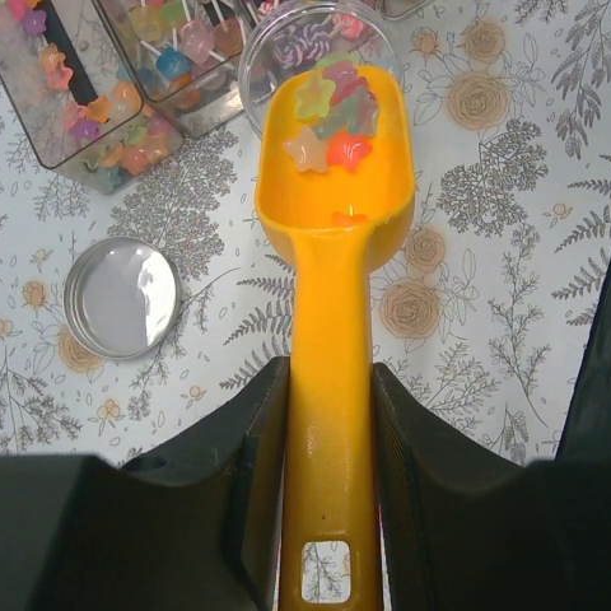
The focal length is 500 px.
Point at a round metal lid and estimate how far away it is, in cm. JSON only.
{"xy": [120, 302], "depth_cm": 36.1}
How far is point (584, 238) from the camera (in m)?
0.320
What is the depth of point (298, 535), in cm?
10.9
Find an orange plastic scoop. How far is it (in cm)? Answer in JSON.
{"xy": [337, 228], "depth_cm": 15.7}
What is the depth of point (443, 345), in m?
0.329
